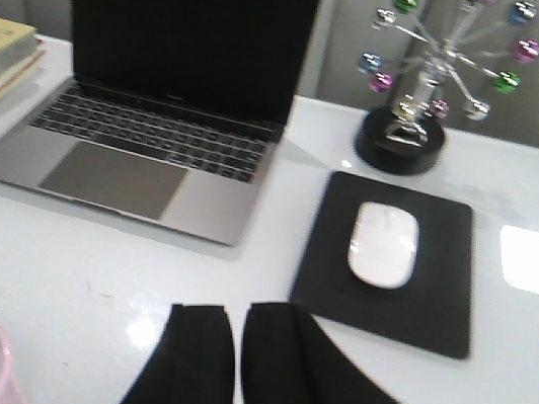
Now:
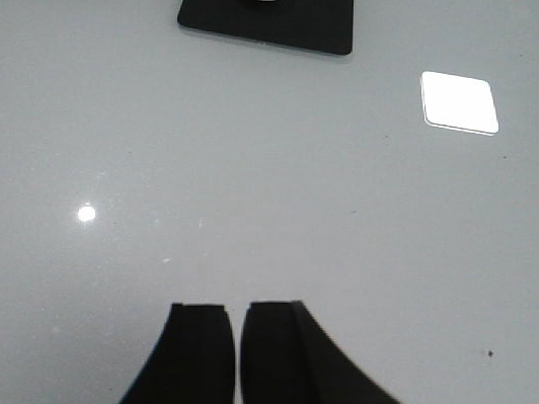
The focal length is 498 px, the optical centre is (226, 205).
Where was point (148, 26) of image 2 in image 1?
hidden
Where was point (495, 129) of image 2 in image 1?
out of view
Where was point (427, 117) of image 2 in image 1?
out of view
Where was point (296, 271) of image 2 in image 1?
out of view
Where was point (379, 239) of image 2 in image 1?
out of view
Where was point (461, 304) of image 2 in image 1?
out of view
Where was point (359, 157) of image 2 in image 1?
out of view
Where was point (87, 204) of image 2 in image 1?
out of view
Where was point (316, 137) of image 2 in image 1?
out of view
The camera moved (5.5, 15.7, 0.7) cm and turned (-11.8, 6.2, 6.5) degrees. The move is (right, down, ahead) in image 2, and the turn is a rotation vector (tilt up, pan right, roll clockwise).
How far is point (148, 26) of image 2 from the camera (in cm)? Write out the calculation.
Same point in image 1: hidden, so can't triangulate
Depth ≈ 45.6 cm
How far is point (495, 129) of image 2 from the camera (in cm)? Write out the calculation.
Same point in image 1: out of view, so can't triangulate
Depth ≈ 42.5 cm
